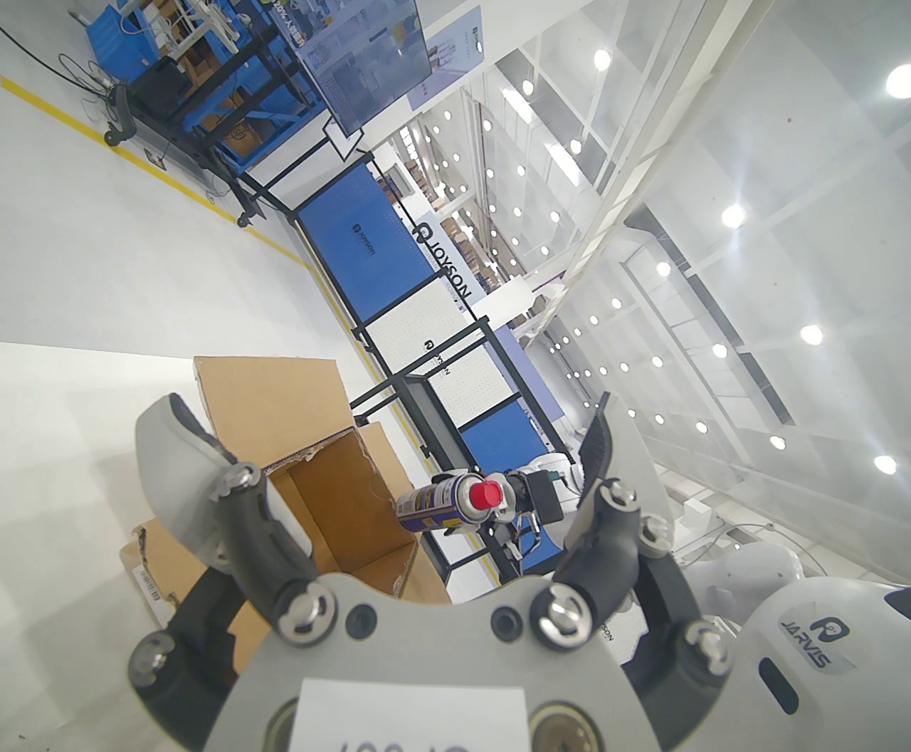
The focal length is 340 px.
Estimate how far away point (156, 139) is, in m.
2.012
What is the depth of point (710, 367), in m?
5.028
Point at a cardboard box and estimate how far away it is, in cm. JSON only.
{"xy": [282, 414], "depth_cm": 39.6}
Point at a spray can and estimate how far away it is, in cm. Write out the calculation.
Location: (463, 500)
Endpoints: (445, 479), (453, 526)
Apparent span = sqrt((453 - 445)**2 + (526 - 479)**2) = 48 px
Real span ~ 6.1 cm
Distance = focal length * real span / apparent span = 340 * 6.1 / 48 = 43.2 cm
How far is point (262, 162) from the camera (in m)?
2.974
